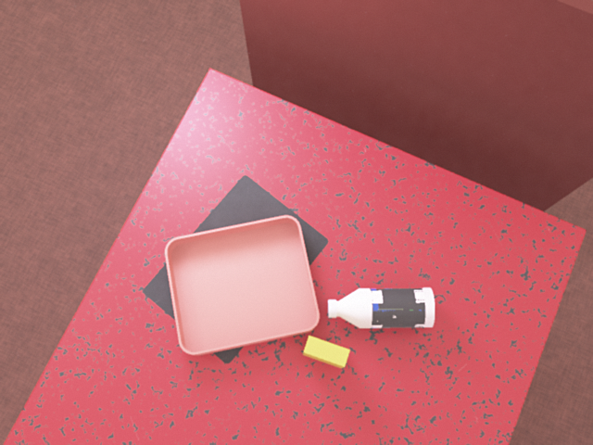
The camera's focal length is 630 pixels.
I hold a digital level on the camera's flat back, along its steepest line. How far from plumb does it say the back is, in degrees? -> 76 degrees
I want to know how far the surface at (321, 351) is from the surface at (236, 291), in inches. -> 7.9 inches
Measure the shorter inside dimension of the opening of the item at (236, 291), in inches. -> 7.8 inches
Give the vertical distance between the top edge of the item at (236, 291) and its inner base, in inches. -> 1.5 inches
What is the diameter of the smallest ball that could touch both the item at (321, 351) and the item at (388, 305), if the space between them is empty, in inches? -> 1.7 inches
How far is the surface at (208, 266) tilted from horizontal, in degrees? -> 0 degrees
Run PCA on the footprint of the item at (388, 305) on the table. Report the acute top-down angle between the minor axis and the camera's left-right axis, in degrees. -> 90 degrees
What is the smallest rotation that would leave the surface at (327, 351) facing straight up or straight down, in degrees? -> 0 degrees
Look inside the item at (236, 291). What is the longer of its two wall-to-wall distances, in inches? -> 9.2 inches
